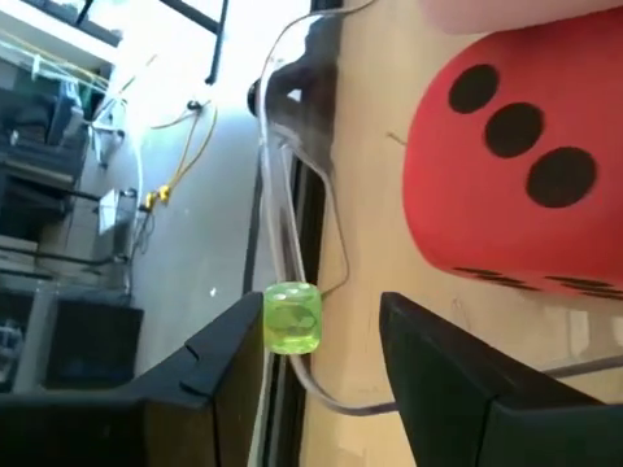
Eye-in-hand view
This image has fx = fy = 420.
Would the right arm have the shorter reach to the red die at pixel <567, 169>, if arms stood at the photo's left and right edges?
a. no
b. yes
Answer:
b
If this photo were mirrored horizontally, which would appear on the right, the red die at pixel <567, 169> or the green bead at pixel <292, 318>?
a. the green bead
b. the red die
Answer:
a
